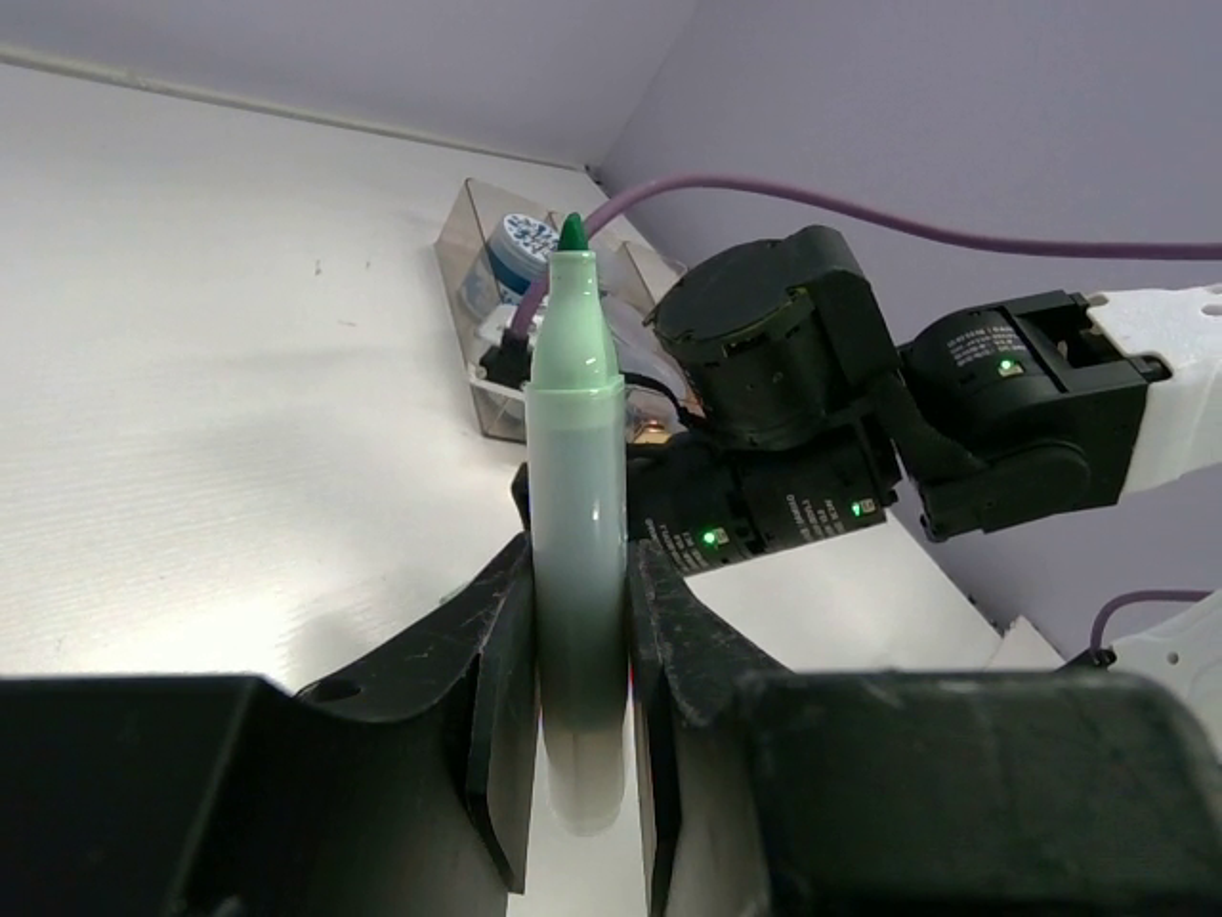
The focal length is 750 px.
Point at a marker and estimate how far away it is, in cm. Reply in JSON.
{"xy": [575, 390], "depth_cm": 10.8}
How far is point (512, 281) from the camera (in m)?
0.53
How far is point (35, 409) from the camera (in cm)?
32.9
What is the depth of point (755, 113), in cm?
81.2
